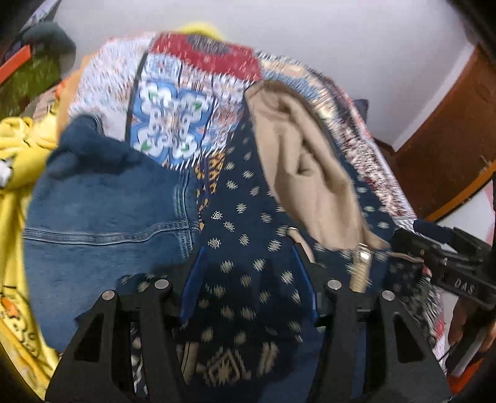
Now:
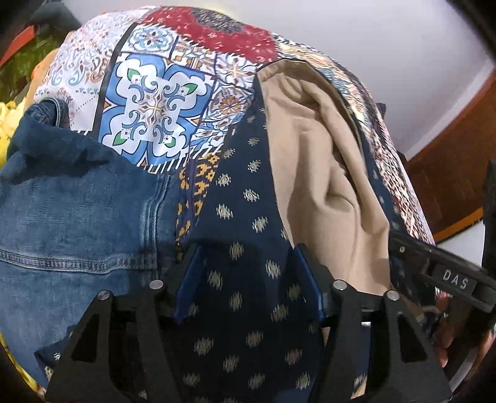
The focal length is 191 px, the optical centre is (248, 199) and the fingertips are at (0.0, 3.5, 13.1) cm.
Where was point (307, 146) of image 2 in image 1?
[283, 142]
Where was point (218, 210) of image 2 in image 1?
[227, 185]
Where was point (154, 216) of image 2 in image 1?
[182, 196]
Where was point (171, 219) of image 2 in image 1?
[194, 198]
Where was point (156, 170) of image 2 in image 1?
[176, 168]
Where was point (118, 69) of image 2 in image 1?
[141, 92]
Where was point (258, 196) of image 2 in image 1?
[252, 175]
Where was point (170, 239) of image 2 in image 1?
[195, 210]
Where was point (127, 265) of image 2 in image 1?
[167, 228]
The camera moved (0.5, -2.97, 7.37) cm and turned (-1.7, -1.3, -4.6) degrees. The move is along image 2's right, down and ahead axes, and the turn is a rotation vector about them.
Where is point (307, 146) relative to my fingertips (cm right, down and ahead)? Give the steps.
Match in image 1: (283, 142)
Lens distortion: too large to triangulate
Depth ~ 15.0 cm
Right of the camera ~ 4.9 cm
Down from the camera ~ -4.4 cm
Offset = (right, down, depth) - fingertips = (4.9, -4.4, 15.0) - (0.0, 3.5, 13.1) = (4.9, -7.9, 1.9) cm
Is that point where the fingertips would close? no
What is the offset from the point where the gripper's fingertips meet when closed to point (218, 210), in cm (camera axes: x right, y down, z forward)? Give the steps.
Match in image 1: (227, 185)
Lens distortion: small
Corrected for the turn = (227, 185) rotated by (1.7, 1.3, 4.6) degrees = (233, 178)
Disparity in y = 178 - 210 = -32 px
Pixels from centre = 178 - 199 = -21 px
Depth = (focal length * move down - pixels from centre * move ahead) / disparity = (191 * (-2.97) - (-21) * 7.37) / (-32) = (-567.27 - (-154.77)) / (-32) = -412.5 / (-32) = 12.9 cm
Right of the camera = (x - centre x) * depth / focal length = (218 - 248) * 12.9 / 191 = -2.0 cm
Down from the camera = (y - centre y) * depth / focal length = (210 - 199) * 12.9 / 191 = 0.7 cm
Offset = (right, down, depth) - fingertips = (-2.0, 0.7, 12.9) - (0.0, 3.5, 13.1) = (-2.0, -2.8, -0.2) cm
Is that point where the fingertips would close? no
